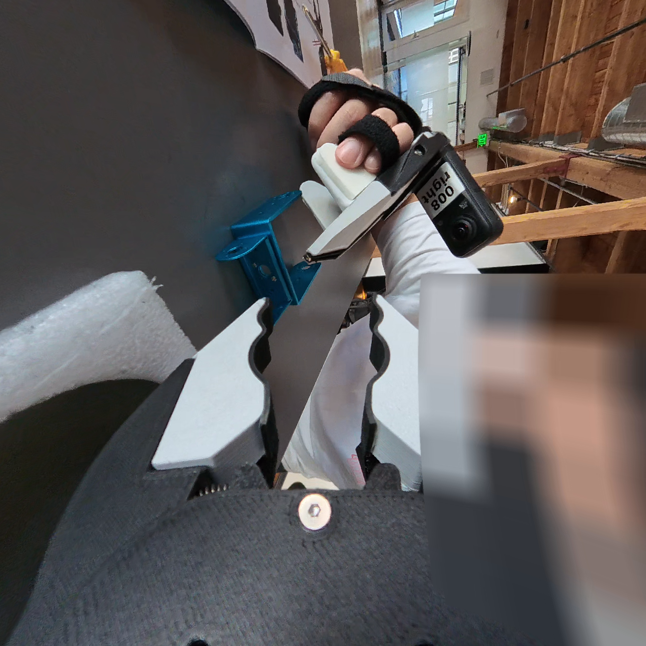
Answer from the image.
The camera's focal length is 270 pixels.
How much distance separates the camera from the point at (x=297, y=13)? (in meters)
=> Roughly 0.234 meters
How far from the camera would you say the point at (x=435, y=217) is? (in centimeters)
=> Roughly 25.7 centimeters
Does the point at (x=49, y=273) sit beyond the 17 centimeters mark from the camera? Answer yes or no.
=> No
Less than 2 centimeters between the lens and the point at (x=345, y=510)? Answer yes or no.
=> No
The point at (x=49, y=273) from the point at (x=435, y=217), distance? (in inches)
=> Roughly 10.7 inches
